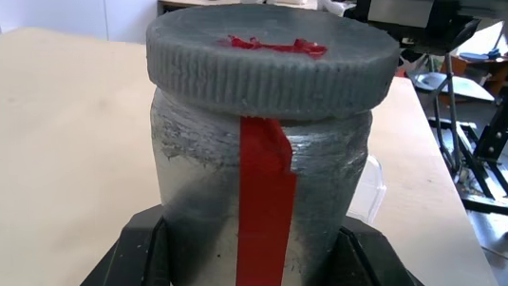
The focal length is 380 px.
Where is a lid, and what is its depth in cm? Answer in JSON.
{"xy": [194, 65], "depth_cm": 5.9}
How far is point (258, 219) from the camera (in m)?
0.067
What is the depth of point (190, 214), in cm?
7.3
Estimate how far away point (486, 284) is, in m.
0.228
